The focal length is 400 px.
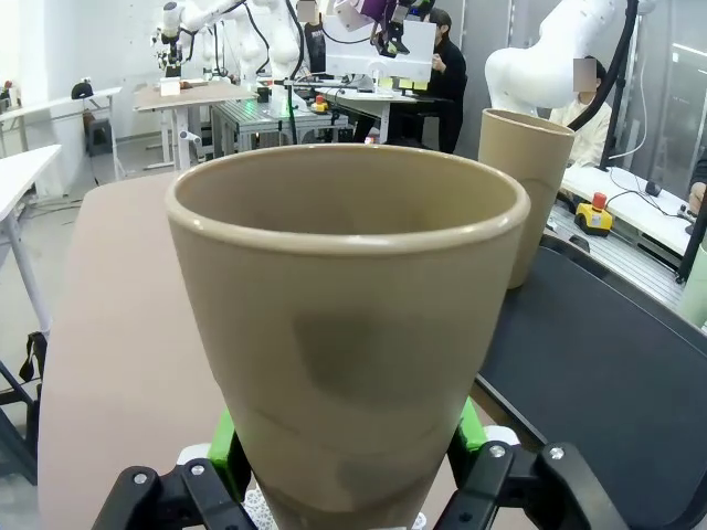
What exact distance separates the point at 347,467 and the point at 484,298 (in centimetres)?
4.5

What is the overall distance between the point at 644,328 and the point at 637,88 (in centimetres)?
267.6

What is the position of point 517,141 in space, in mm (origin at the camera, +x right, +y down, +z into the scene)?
(131, -100, 289)

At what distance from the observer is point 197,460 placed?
8.8cm

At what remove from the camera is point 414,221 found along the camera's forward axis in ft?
0.353

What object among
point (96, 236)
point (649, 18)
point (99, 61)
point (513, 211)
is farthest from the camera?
point (99, 61)

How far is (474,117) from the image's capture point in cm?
353.2

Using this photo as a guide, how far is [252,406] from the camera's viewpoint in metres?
0.072

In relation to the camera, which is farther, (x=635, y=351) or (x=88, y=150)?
(x=88, y=150)

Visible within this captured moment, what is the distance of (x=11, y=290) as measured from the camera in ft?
5.403

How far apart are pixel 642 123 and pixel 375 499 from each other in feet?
9.734

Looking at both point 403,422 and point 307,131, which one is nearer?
point 403,422

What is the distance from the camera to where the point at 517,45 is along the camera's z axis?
2821 millimetres

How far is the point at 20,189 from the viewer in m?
0.592

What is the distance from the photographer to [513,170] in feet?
0.995

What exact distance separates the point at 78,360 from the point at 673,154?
3.028m

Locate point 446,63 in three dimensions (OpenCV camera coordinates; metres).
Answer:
(0.670, -1.451, 2.531)

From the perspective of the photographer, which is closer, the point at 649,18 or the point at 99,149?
the point at 649,18

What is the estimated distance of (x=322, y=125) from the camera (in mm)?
1987

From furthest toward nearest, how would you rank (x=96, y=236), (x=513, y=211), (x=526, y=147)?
1. (x=96, y=236)
2. (x=526, y=147)
3. (x=513, y=211)

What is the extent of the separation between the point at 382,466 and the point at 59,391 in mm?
259

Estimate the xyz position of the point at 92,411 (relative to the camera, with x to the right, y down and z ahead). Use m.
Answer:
(-0.169, 0.093, 0.210)

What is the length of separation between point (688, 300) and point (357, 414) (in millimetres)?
751
